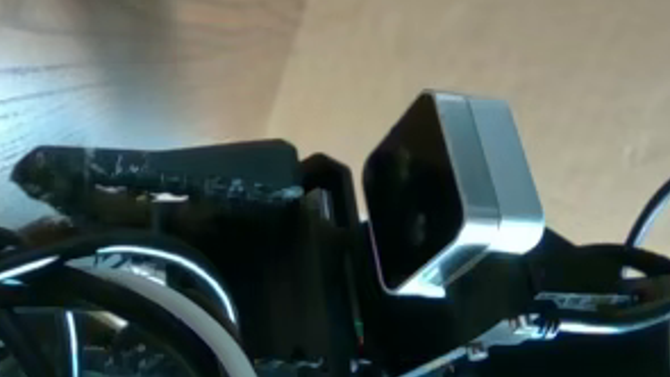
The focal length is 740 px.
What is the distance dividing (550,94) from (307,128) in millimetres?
294

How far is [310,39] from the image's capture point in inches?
36.39

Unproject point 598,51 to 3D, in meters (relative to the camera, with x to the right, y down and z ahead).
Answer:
(0.284, -0.149, 0.842)

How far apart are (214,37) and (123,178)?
494mm

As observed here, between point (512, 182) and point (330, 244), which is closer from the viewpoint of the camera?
point (512, 182)

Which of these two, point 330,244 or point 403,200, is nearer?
point 403,200

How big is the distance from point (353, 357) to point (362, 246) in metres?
0.034

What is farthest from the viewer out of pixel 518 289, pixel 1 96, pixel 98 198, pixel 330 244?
pixel 1 96

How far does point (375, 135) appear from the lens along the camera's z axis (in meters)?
0.943

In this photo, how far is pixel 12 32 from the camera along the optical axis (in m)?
0.383

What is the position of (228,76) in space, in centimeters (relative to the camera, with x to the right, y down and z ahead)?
(-11.1, -11.4, 75.4)

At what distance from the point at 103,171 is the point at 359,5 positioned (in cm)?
73.5

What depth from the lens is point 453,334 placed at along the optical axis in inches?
7.68

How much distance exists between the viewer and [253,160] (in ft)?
0.729

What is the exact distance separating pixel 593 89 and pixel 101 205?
2.453ft

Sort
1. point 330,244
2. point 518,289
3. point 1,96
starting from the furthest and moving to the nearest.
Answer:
1. point 1,96
2. point 330,244
3. point 518,289

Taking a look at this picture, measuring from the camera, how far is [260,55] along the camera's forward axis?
831 mm

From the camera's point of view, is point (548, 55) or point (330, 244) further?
point (548, 55)

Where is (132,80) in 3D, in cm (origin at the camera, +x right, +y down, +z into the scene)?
(-15.2, -8.1, 54.4)

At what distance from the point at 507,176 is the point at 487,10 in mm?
723

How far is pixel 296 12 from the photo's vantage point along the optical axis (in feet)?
2.945

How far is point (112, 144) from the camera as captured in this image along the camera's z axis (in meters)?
0.560

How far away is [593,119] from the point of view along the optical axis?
866 millimetres
